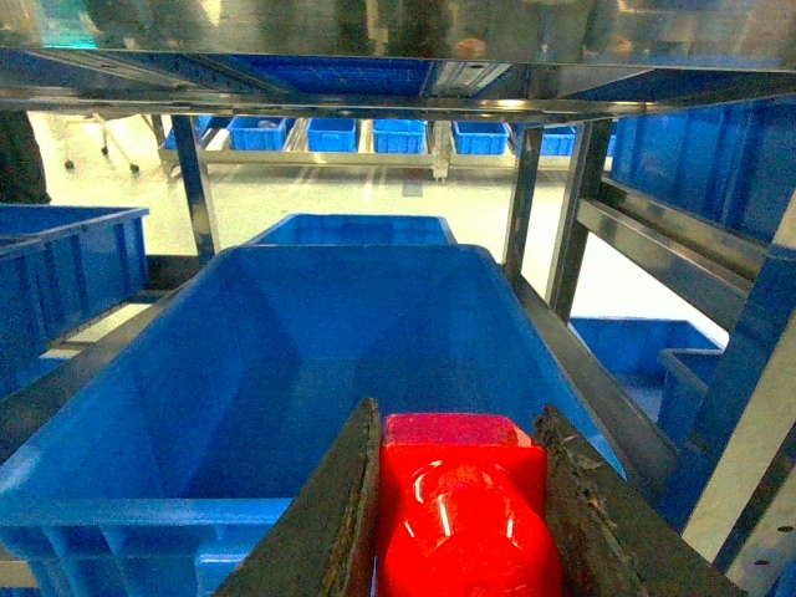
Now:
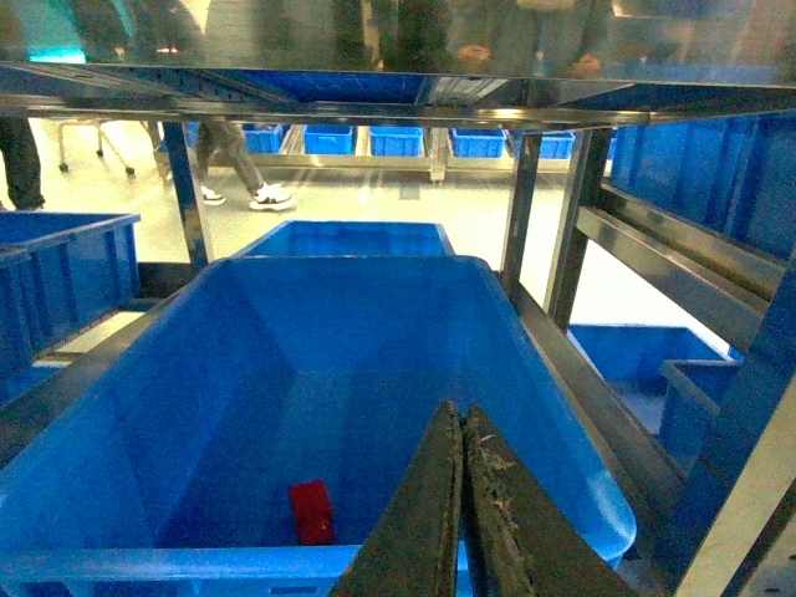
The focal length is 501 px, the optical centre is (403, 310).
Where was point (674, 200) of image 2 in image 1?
[673, 194]
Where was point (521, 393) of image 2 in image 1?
[521, 371]
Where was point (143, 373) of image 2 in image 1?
[160, 351]
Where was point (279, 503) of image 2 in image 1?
[288, 479]
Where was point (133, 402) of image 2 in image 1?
[152, 377]
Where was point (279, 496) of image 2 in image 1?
[288, 473]
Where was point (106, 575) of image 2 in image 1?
[134, 520]
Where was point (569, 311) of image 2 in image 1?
[570, 303]
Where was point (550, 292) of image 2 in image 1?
[551, 285]
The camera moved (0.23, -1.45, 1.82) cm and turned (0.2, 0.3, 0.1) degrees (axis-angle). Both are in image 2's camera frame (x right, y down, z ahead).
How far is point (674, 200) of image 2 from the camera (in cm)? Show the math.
In image 1: (673, 194)
Lens distortion: small
Corrected for the turn = (673, 194) rotated by (-0.2, -0.3, -0.1) degrees = (669, 196)
Disparity in x = 669 - 674 = -5 px, too small to triangulate
Depth ≈ 78.9 cm
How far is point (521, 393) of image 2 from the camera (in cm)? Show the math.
In image 1: (521, 371)
Lens distortion: small
Corrected for the turn = (521, 371) rotated by (-0.2, -0.3, -0.1) degrees = (518, 372)
Disparity in y = 372 - 393 = -21 px
Pixels from centre = 372 - 310 = 62 px
Depth = (focal length × move down - pixels from centre × move ahead) / disparity = (501 × (-1.45) - 62 × 1.82) / (-21) = (-726.45 - 112.84) / (-21) = -839.29 / (-21) = 40.0 cm
